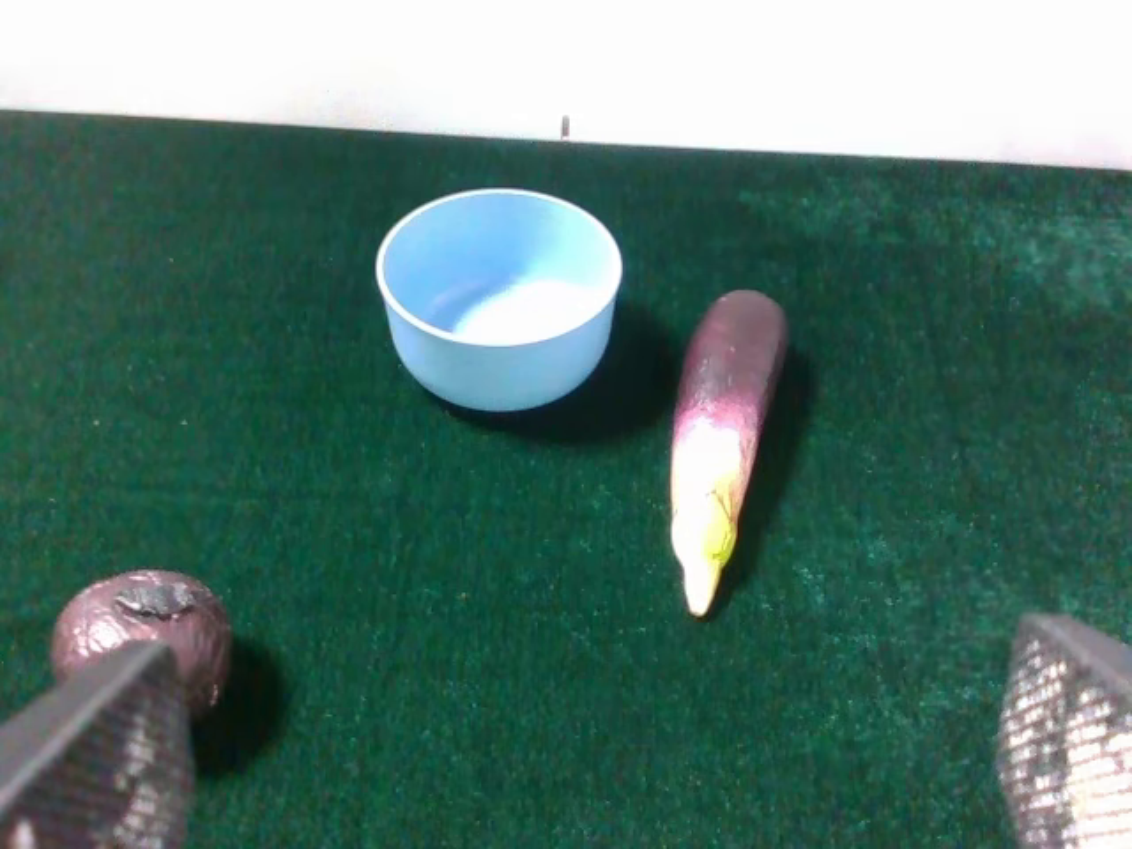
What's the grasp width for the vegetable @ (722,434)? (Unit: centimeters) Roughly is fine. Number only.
4
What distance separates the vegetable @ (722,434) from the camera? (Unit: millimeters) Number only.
469
